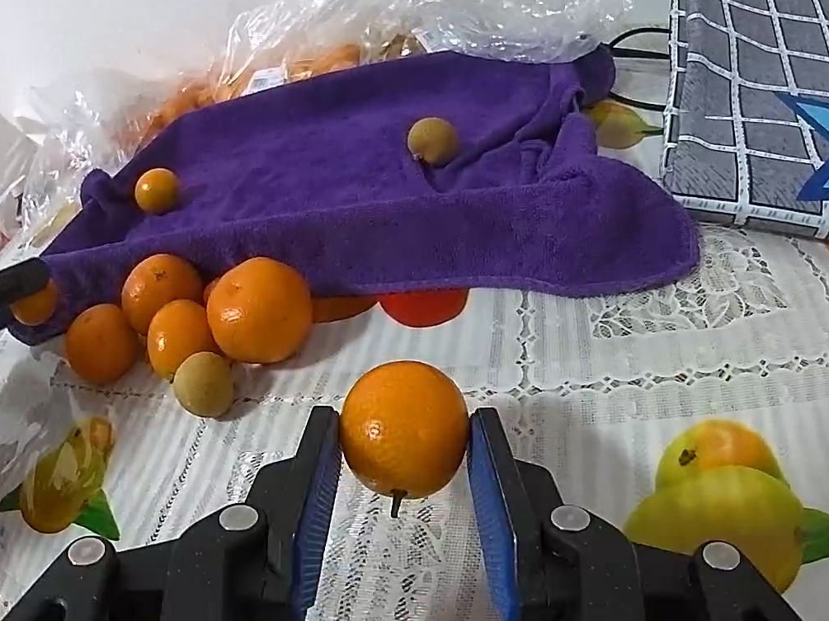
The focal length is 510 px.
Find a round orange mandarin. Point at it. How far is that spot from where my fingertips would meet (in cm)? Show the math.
Where the fingertips would meet: at (408, 433), depth: about 12.9 cm
Round orange mandarin: at (404, 429), depth: about 10.9 cm
Ahead = object depth - fingertip depth = 10.9 - 12.9 = -2.0 cm
Right of the fingertips: about -0.1 cm
Down from the fingertips: about -0.7 cm
Distance = sqrt(ahead^2 + right^2 + down^2) = sqrt((-2.0)^2 + (-0.1)^2 + (-0.7)^2) = 2.1 cm
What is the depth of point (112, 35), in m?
0.548
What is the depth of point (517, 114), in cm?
29.0
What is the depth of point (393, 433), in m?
0.109
